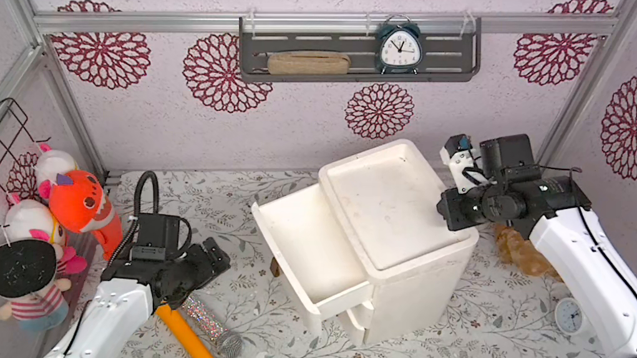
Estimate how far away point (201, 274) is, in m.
0.793
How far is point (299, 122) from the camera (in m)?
1.171
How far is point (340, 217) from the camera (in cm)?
83.0
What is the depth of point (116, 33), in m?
0.979
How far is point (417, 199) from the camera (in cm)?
85.4
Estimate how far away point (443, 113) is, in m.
1.157
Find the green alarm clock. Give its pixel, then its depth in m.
(400, 47), 0.915 m
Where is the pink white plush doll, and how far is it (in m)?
(34, 220), 0.874 m
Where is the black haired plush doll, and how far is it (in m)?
(23, 271), 0.778 m
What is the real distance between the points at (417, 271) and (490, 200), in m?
0.165
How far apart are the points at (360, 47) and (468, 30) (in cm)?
22.8
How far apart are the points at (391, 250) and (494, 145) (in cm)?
24.0
